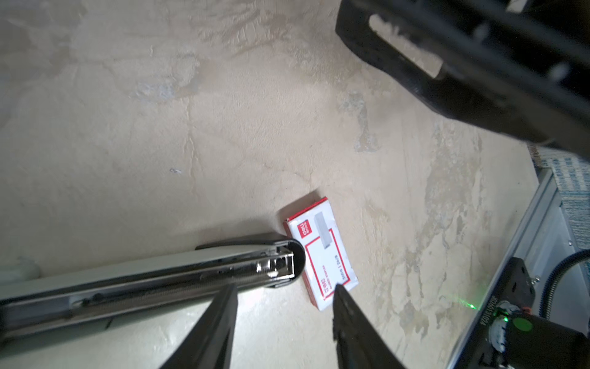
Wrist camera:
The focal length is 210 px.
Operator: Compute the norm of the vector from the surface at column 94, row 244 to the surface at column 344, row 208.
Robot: about 172 mm
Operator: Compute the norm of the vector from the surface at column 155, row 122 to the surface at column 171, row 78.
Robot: about 29 mm
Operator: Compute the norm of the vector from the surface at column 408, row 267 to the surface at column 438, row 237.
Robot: about 57 mm
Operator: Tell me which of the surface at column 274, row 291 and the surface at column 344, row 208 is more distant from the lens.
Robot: the surface at column 344, row 208
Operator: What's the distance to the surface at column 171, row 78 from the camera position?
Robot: about 132 mm
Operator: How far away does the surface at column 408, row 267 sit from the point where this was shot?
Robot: about 212 mm
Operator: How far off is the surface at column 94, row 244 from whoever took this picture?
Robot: about 113 mm
